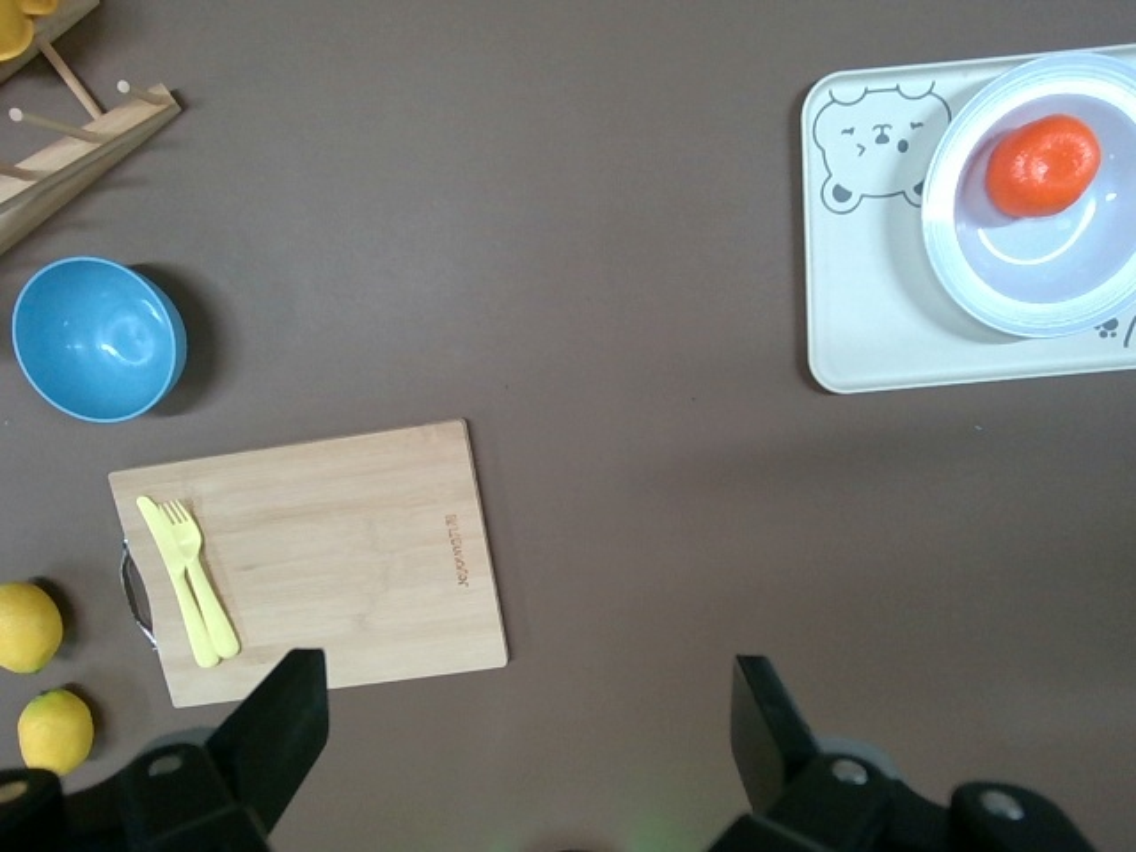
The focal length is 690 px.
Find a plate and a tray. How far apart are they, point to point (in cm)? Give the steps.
Plate: at (993, 293), depth ≈ 59.9 cm
Tray: at (870, 320), depth ≈ 60.3 cm
Difference across the image ≈ 10.9 cm
Depth difference = 60.3 − 59.9 = 0.4 cm
Distance = √(difference across the image² + depth difference²) = √(10.9² + 0.4²) = 10.9 cm
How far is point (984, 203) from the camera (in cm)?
58.2
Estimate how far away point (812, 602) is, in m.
0.653
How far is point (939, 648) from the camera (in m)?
0.661
